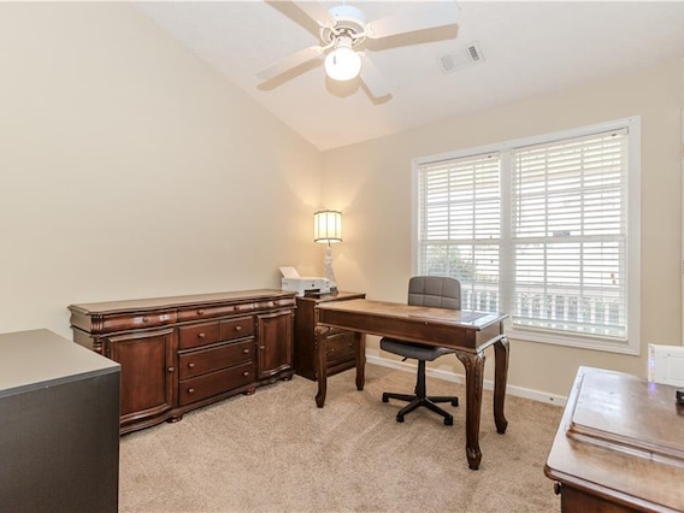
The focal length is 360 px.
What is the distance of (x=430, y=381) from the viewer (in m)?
3.69

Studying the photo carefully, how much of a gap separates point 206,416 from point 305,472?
111 centimetres

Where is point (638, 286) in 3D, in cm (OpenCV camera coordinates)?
(220, 22, 277)

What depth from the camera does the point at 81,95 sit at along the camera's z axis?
2.65 m

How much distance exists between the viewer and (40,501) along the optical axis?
118cm

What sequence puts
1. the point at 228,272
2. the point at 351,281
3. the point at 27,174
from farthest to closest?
the point at 351,281 > the point at 228,272 > the point at 27,174

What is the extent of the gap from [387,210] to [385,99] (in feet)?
3.84

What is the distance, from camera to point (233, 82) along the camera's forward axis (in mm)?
3666

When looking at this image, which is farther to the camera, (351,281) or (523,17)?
(351,281)

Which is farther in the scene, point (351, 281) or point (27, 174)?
point (351, 281)

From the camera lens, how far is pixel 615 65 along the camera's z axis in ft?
9.03

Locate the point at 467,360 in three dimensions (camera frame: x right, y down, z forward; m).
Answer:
(0.76, 0.63, 2.22)

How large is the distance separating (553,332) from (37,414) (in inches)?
134

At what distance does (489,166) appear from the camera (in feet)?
11.4

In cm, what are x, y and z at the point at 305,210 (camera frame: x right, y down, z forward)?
(-46, -58, 450)

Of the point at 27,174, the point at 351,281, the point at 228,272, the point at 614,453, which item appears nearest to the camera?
the point at 614,453

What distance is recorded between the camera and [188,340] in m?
2.82

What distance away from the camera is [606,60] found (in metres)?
2.72

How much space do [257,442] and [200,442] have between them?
0.38m

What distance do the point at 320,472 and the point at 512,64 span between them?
3.23 m

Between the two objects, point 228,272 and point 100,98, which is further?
point 228,272

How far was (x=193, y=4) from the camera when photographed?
9.18ft

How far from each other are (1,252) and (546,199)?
4.11 metres
